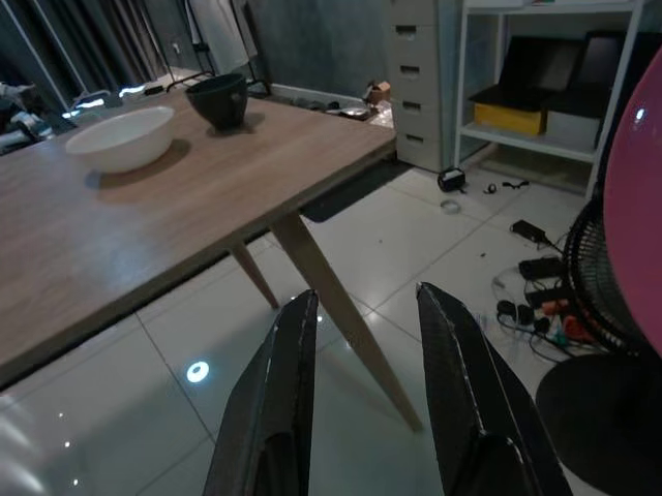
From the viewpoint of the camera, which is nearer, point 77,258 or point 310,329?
point 310,329

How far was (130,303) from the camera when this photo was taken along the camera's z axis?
0.351m

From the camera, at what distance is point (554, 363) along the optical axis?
968mm

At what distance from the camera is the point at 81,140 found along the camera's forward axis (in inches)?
23.91

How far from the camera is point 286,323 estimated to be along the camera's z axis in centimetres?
8.9

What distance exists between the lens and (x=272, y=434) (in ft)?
0.212

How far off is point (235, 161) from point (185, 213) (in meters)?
0.108

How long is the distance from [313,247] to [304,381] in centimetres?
47.3

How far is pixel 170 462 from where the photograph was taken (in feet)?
3.140

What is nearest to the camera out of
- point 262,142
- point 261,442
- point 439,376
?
point 261,442

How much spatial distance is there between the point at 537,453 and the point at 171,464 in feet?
3.556

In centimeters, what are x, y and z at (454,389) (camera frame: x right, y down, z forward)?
(2.1, 2.6, 7.6)

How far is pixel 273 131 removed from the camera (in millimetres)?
559

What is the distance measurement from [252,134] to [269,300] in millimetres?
794

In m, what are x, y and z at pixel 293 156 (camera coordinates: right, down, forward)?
(-0.050, -0.105, 0.486)

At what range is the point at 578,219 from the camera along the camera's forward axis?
62.4cm

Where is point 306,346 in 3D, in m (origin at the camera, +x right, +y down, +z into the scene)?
(-0.006, 0.020, 0.085)

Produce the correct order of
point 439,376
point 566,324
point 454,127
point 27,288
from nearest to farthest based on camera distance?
point 439,376
point 27,288
point 566,324
point 454,127

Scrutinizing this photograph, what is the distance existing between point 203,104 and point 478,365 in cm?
60.0

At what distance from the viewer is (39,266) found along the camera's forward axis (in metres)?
0.404

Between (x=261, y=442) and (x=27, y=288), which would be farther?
(x=27, y=288)

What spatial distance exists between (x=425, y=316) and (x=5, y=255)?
49.7cm

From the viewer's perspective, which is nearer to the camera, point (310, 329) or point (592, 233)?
point (310, 329)
